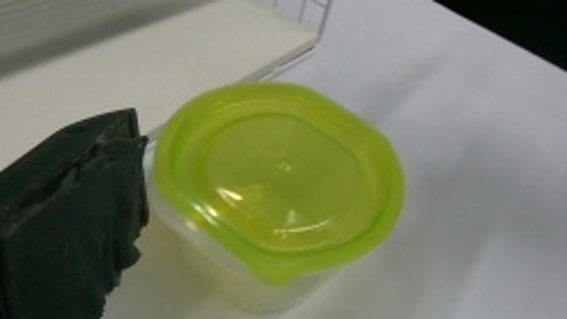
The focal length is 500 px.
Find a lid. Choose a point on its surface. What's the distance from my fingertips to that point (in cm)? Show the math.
Where the fingertips would meet: pixel (382, 143), depth: about 11.2 cm
Lid: pixel (278, 170), depth: about 21.5 cm
Forward = object depth - fingertip depth = 21.5 - 11.2 = 10.3 cm
Right of the fingertips: about -3.5 cm
Down from the fingertips: about 1.8 cm
Distance = sqrt(forward^2 + right^2 + down^2) = sqrt(10.3^2 + (-3.5)^2 + 1.8^2) = 11.0 cm
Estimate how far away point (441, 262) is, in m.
0.274
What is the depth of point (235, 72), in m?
0.325
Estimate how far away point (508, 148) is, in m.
0.375
